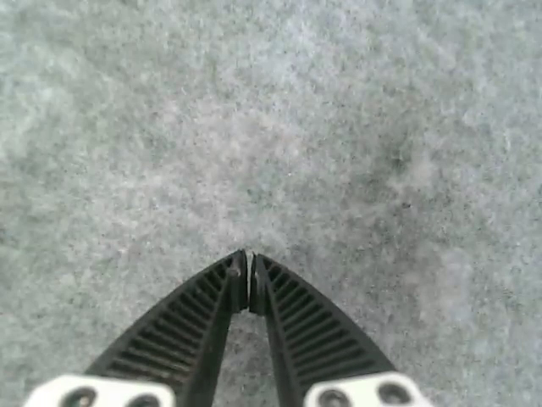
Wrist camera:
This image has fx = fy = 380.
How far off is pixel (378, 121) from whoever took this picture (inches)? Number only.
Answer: 6.2
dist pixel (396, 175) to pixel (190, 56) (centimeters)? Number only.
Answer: 9.3
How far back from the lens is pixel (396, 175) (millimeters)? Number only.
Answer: 157
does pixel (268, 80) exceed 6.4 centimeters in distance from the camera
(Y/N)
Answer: Y
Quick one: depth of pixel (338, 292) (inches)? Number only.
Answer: 5.8
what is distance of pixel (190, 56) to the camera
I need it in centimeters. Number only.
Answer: 14.0
